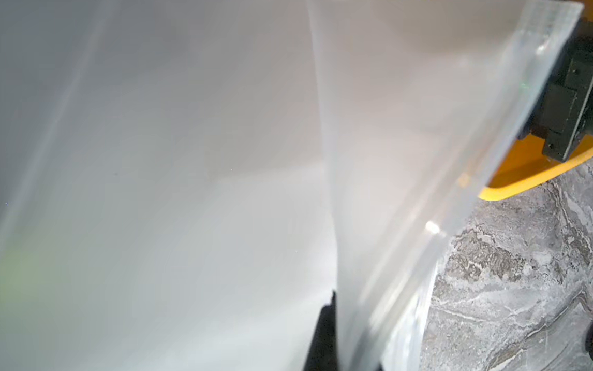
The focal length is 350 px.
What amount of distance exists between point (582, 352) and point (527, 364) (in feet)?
0.424

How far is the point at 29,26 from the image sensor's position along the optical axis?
0.161m

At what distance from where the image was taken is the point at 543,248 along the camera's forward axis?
36.1 cm

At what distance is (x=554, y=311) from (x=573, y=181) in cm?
14.2

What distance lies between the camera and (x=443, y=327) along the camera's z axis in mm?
306

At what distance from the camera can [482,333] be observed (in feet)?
1.087

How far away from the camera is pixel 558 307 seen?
1.273 ft

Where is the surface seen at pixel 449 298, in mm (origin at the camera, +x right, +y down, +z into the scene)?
(136, 92, 305)

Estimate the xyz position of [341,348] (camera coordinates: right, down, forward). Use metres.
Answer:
(0.010, 0.033, 0.081)

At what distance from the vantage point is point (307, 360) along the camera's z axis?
0.265 feet

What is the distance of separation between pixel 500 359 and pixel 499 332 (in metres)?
0.028

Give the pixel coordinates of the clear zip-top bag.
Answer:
(179,160)

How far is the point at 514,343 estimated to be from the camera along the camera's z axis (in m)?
0.358

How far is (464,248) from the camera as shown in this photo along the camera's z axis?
30.5 centimetres
